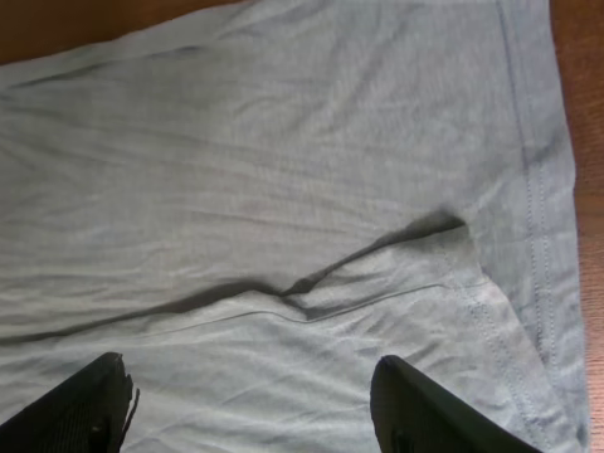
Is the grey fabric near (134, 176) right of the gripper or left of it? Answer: Left.
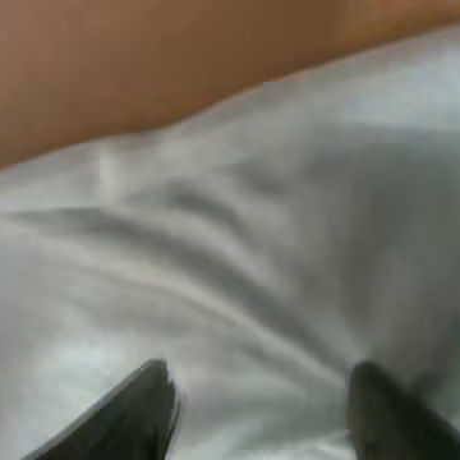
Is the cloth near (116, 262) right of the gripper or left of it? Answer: Left.
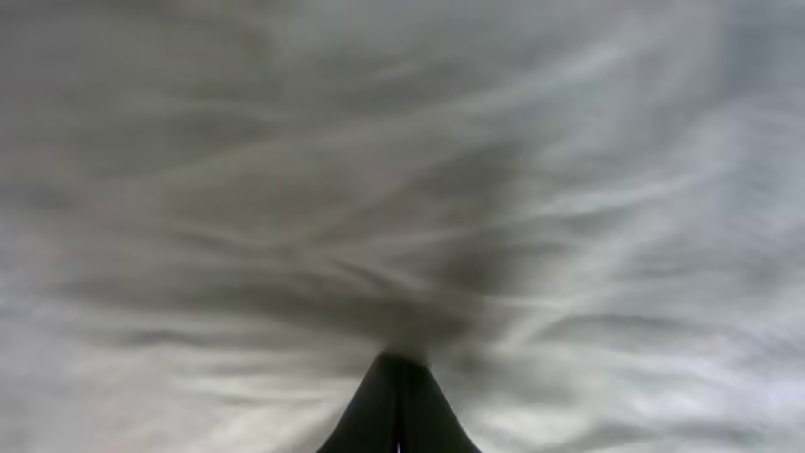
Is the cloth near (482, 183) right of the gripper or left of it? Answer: Right.
